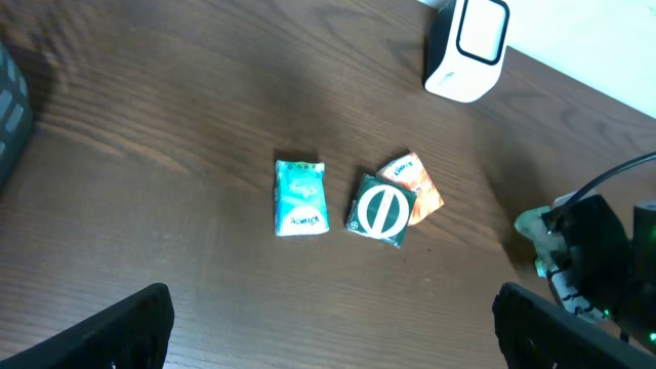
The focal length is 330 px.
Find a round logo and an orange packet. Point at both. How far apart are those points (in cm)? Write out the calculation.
Round logo: at (393, 195), depth: about 36.0 cm
Orange packet: at (404, 172), depth: about 38.9 cm
Gap in the image plane: about 3.1 cm
Depth gap = 38.9 - 36.0 = 2.9 cm
Distance = sqrt(gap in the image plane^2 + depth gap^2) = sqrt(3.1^2 + 2.9^2) = 4.2 cm
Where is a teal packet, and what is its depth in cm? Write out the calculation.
Pixel: (299, 198)
Edges: (301, 162), (301, 234)
Size in the image = 234 - 162 = 72 px
Actual size: about 7.2 cm
Depth = focal length * actual size / size in the image = 330 * 7.2 / 72 = 33.0 cm
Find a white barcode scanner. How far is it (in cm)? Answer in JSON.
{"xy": [465, 50], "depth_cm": 41.5}
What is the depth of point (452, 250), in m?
0.42
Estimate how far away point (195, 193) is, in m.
0.33
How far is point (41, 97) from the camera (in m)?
0.30
